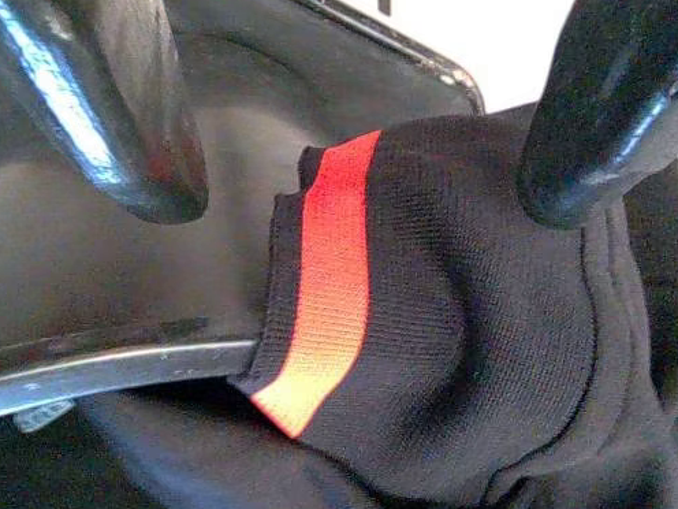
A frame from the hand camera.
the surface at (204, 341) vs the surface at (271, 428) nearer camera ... the surface at (204, 341)
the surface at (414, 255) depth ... 4.3 inches
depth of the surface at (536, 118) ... 3.7 inches
